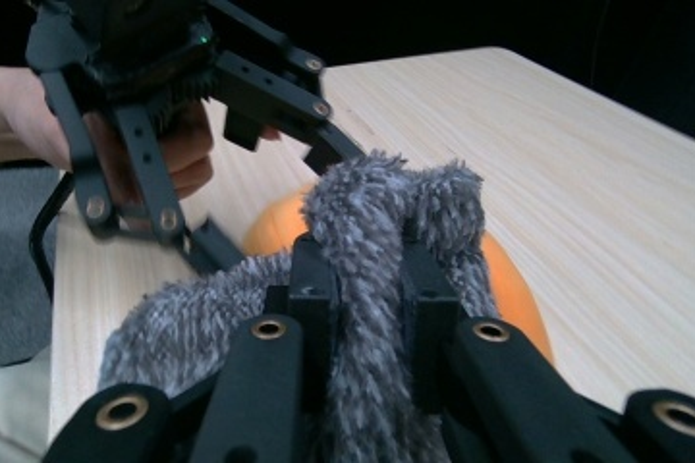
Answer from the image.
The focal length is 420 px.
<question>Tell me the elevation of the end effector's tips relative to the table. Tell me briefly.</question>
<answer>To bring its tips level with the table, the hand must descend 131mm.</answer>
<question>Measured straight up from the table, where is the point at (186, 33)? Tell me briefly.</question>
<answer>The point at (186, 33) is 157mm above the table.</answer>
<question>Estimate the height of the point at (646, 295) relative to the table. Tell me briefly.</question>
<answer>Relative to the table, the height of the point at (646, 295) is 0mm.</answer>
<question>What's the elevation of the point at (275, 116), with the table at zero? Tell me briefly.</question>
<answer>The point at (275, 116) is 128mm above the table.</answer>
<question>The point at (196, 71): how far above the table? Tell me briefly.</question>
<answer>The point at (196, 71) is 143mm above the table.</answer>
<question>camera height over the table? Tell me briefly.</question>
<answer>The lens's height over the table is 211mm.</answer>
